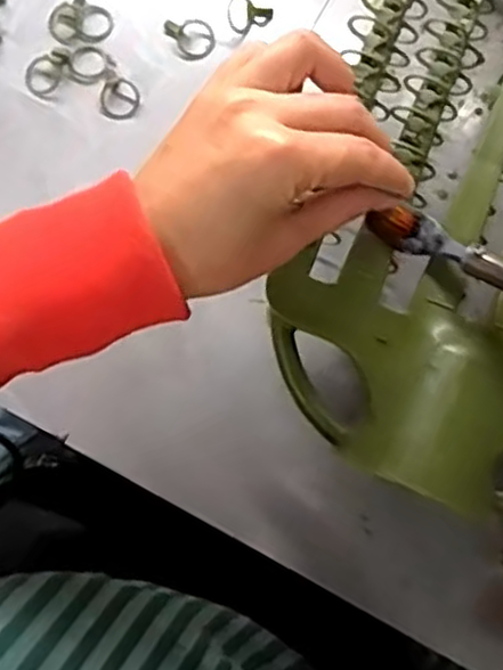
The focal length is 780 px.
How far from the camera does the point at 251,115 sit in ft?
0.982

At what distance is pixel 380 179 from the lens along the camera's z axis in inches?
12.92

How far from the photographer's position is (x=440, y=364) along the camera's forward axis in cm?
36.1

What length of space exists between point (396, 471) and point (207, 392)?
0.121 m

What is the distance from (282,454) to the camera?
424 mm

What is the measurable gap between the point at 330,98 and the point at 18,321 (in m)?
0.154

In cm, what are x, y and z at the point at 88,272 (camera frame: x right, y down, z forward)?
(-6.2, -2.5, 30.5)

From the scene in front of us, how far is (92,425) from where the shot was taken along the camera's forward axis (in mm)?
436

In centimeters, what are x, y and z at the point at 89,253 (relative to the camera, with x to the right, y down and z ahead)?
(-6.2, -3.2, 30.7)

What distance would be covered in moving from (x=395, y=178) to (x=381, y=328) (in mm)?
76

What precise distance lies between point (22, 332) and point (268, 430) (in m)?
0.161

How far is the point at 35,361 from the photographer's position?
331 mm

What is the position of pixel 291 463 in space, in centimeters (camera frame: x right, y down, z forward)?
(2.2, 6.7, 42.3)

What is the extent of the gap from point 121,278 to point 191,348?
0.132 metres

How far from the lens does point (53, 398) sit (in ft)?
1.422

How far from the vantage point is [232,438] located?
0.429 m

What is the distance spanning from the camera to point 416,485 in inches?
14.08

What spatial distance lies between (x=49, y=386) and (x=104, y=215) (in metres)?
0.149
